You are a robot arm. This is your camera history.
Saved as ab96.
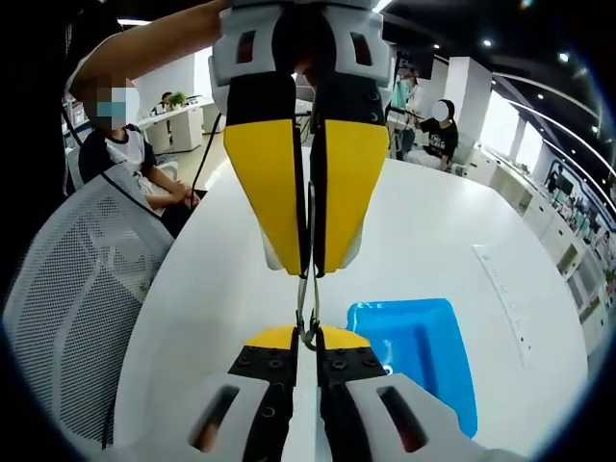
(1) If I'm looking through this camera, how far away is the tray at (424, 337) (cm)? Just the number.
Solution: 19.5
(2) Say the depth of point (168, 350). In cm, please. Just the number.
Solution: 15.7
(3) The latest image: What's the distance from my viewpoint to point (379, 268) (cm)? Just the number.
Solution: 28.0
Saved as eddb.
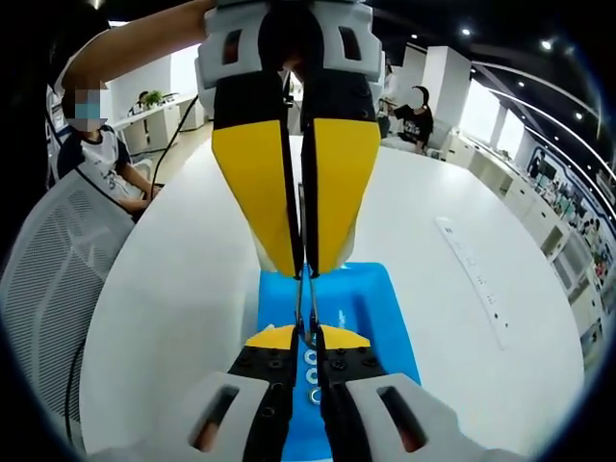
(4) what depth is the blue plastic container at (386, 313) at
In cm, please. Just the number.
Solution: 18.2
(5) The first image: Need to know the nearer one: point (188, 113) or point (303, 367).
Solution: point (303, 367)
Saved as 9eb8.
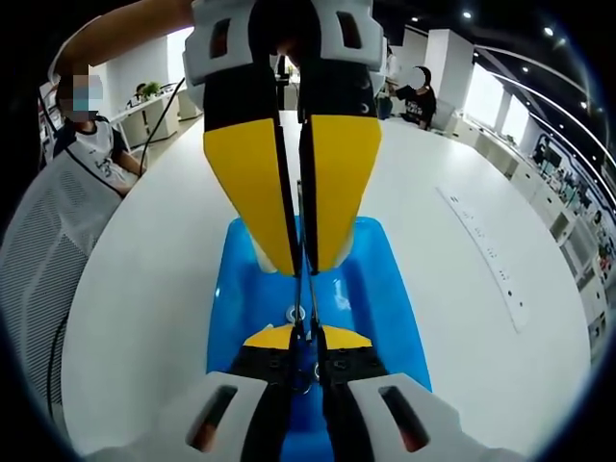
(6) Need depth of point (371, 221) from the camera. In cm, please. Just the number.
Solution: 16.5
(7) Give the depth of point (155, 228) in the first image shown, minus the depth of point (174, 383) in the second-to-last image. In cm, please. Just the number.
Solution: 12.4
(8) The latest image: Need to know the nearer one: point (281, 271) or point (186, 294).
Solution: point (281, 271)
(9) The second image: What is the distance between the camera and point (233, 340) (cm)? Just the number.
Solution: 17.1
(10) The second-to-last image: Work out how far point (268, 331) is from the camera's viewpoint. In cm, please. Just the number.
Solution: 9.6
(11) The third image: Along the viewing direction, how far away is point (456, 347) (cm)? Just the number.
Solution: 13.5
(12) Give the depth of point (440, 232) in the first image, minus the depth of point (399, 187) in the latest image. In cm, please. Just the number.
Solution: 5.4
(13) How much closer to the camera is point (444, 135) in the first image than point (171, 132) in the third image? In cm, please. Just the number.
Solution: 89.5
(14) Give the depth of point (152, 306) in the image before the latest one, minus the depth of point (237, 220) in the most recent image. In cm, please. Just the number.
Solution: 2.6
